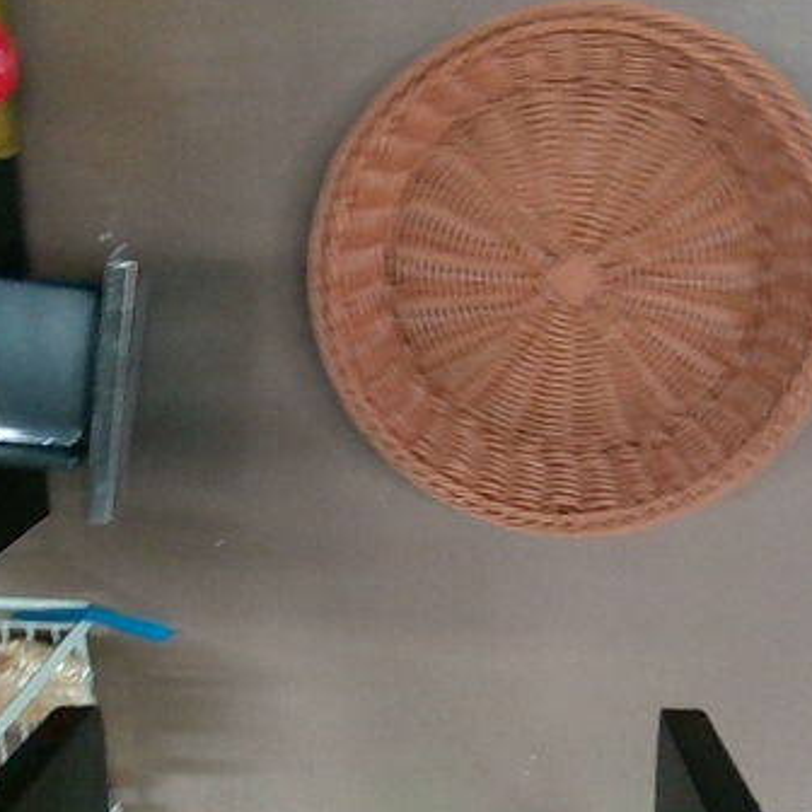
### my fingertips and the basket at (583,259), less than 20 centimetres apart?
nope

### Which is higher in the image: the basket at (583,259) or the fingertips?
the basket at (583,259)

